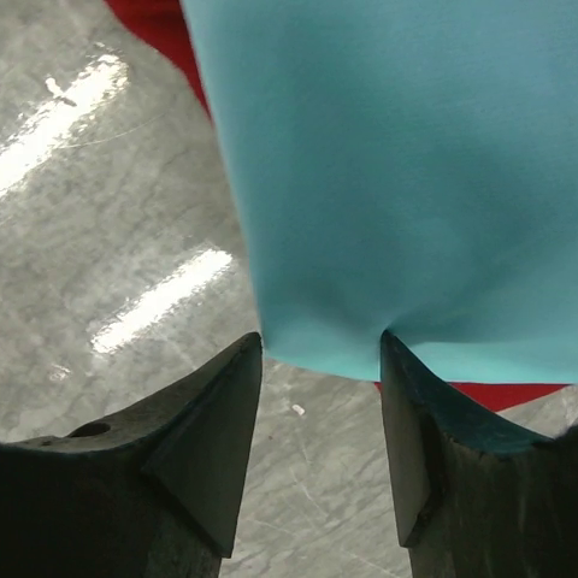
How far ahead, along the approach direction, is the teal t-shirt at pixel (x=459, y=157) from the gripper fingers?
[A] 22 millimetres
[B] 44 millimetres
A

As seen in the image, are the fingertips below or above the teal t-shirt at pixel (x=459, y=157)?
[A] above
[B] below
B

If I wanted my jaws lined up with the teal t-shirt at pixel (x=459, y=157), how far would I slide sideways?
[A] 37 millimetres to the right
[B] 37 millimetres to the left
A

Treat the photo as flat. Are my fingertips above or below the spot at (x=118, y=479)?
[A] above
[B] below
A

